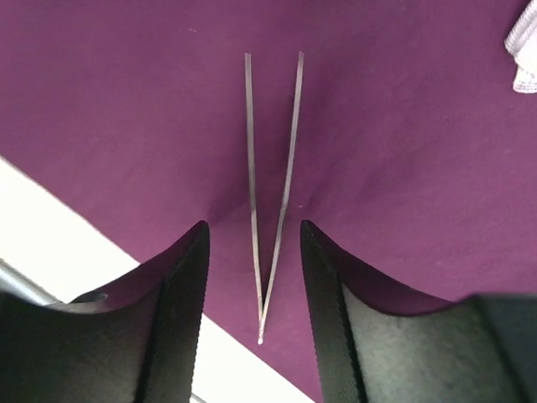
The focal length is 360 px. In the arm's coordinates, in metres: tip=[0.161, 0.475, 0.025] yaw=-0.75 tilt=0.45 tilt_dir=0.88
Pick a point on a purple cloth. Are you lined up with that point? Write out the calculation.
Purple cloth: pixel (103, 61)
Where the gripper would land: (254, 222)
Error right in the image ≈ -0.053 m
Error up in the image ≈ 0.066 m
Image right, in the arm's axes = (cos(yaw), sin(yaw)) = (cos(-0.75), sin(-0.75)) = (0.732, -0.682)
Image up, in the arm's axes = (-sin(yaw), cos(yaw)) = (0.682, 0.732)
Move = error right × image right + error up × image up = -0.053 × (0.732, -0.682) + 0.066 × (0.682, 0.732) = (0.006, 0.084) m
Goal = tip + move = (0.161, 0.475) + (0.006, 0.084) = (0.167, 0.559) m
Distance to move = √(0.006² + 0.084²) = 0.084 m
Lined up (within 0.02 m)? 0.084 ≥ 0.02, so no
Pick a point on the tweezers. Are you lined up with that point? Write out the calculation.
Tweezers: pixel (262, 302)
Where the gripper would land: (254, 222)
Error right in the image ≈ 0.004 m
Error up in the image ≈ -0.044 m
Image right, in the arm's axes = (cos(yaw), sin(yaw)) = (cos(-0.75), sin(-0.75)) = (0.732, -0.682)
Image up, in the arm's axes = (-sin(yaw), cos(yaw)) = (0.682, 0.732)
Move = error right × image right + error up × image up = 0.004 × (0.732, -0.682) + (-0.044) × (0.682, 0.732) = (-0.027, -0.035) m
Goal = tip + move = (0.161, 0.475) + (-0.027, -0.035) = (0.134, 0.440) m
Distance to move = √((-0.027)² + (-0.035)²) = 0.044 m
Lined up (within 0.02 m)? 0.044 ≥ 0.02, so no
